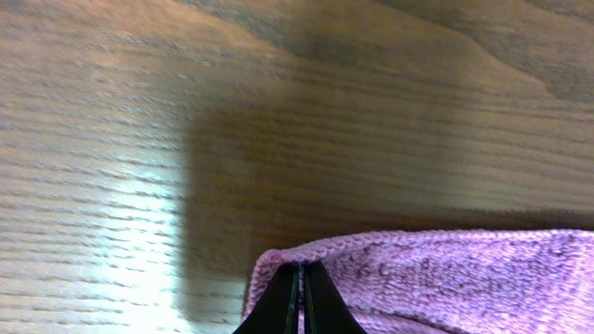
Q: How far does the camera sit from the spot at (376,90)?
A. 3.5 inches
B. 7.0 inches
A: A
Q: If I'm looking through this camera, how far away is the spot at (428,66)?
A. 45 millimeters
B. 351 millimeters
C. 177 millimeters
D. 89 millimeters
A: D
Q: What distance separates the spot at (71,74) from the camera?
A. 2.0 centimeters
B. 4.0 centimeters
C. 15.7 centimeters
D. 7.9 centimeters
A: D
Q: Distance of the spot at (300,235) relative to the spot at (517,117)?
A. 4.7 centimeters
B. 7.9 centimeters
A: B
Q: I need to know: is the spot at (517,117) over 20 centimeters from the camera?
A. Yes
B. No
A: B
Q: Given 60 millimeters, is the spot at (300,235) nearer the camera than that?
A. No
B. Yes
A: A
